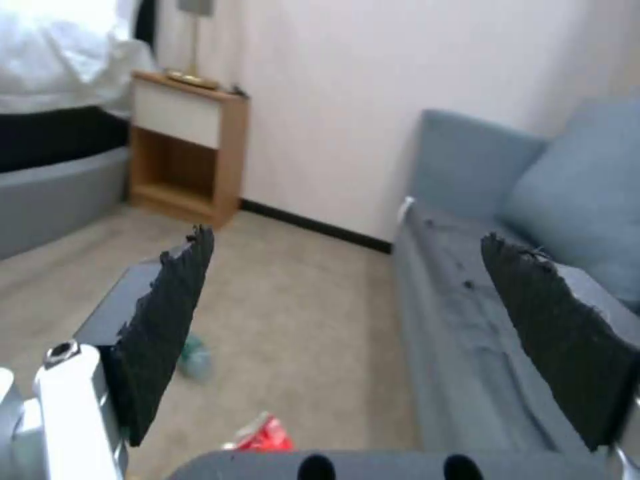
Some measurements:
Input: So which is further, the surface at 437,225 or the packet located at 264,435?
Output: the surface at 437,225
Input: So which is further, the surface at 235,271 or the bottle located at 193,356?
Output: the surface at 235,271
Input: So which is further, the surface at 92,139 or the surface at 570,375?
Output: the surface at 92,139
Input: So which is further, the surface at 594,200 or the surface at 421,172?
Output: the surface at 421,172
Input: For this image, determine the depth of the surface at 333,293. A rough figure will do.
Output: 1245 mm
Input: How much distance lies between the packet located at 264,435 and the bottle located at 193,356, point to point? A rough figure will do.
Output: 224 mm
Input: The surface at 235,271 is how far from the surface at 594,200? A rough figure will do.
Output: 1147 mm
